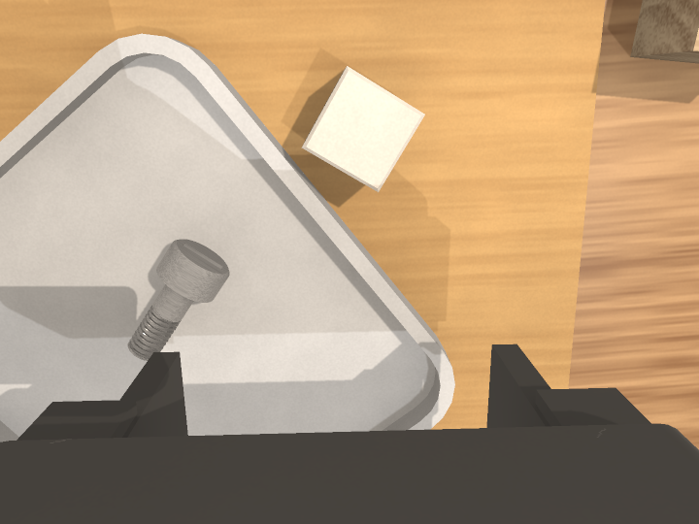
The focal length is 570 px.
Q1. Roughly how far is the cube located at x=362, y=129 from the tray located at x=206, y=185 in the actual scene? Roughly is fine.
A1. Roughly 5 cm in a straight line.

Q2. Which one is closer to the lens, the cube located at x=362, y=129 or the tray located at x=206, y=185, in this image?
A2. The cube is the nearer one.

Q3. How far is the bolt located at x=183, y=285 from where the picture was taken? Roughly is fine.
A3. I'd estimate 16 cm.

Q4. How far away does the spot at pixel x=598, y=293 sit from the point where this was shot? Roughly is fine.
A4. 19 cm or so.

Q5. What's the distance between the spot at pixel x=88, y=99 and the bolt located at x=183, y=285? Roughly is fine.
A5. approx 6 cm

Q6. How far into the scene is the spot at pixel x=88, y=99, counting from the camera? Roughly is fine.
A6. Estimated at 16 cm.

